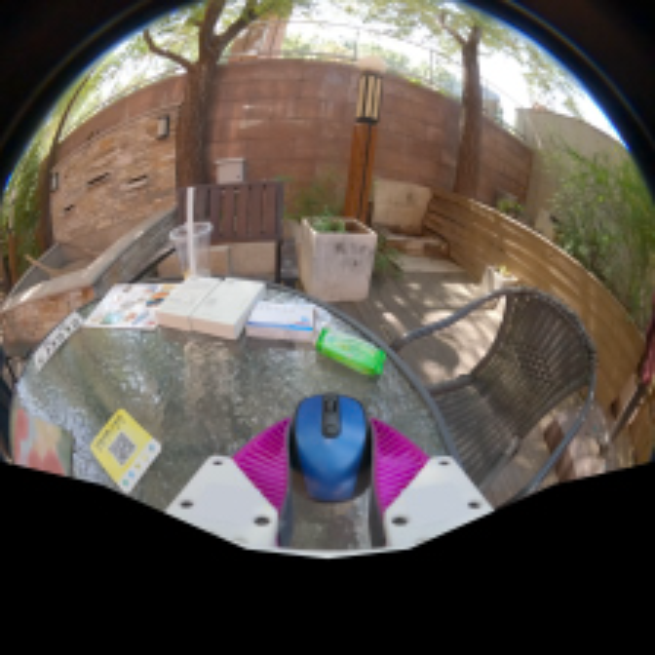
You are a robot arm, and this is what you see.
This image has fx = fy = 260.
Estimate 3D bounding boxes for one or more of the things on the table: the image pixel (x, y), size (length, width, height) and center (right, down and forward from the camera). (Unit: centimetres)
1. green plastic bottle: [346, 349], [9.4, 3.8, 2.1], [3.0, 3.5, 33.3] cm

